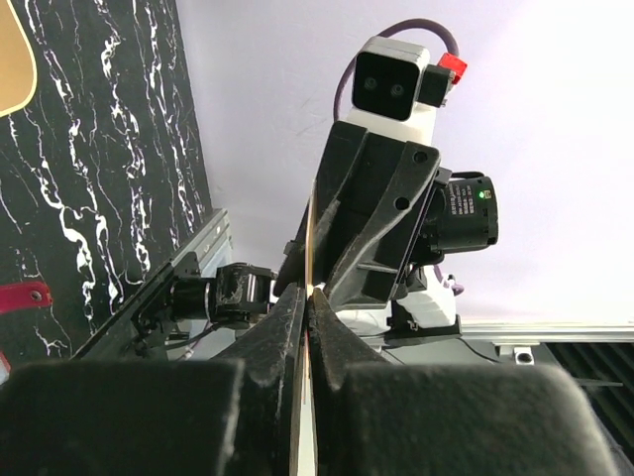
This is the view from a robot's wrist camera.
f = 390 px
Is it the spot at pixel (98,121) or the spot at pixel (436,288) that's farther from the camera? the spot at pixel (436,288)
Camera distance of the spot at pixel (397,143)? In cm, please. ~24.0 cm
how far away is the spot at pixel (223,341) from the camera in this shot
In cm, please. ~77.7 cm
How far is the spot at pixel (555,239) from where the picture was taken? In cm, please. ~75.1 cm
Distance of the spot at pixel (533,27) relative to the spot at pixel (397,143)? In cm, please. ~54.3 cm
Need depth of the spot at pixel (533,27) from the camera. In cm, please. ~60.3 cm
